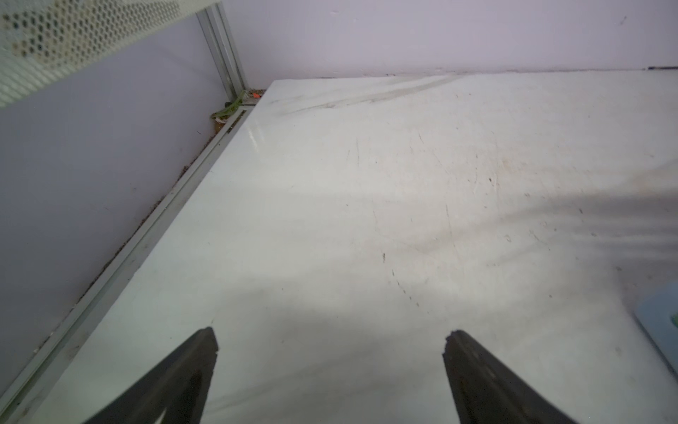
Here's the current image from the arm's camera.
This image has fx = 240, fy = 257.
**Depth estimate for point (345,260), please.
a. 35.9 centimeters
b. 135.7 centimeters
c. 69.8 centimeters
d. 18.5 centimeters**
d.

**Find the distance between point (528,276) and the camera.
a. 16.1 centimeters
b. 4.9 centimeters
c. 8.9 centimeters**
a.

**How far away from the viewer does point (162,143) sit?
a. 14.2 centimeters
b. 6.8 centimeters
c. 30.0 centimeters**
c.

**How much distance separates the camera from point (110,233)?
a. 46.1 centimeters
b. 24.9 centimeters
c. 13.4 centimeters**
b.

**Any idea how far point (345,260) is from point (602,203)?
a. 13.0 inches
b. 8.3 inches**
b.

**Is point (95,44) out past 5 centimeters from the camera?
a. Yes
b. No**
a.

